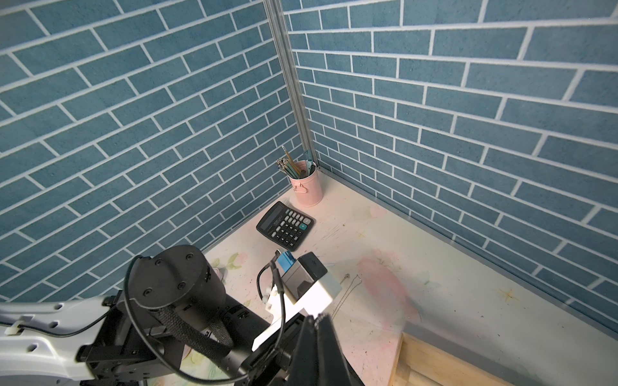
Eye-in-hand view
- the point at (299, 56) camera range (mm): 630
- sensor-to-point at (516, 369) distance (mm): 376
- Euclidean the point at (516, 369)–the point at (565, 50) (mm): 461
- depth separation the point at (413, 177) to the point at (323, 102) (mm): 106
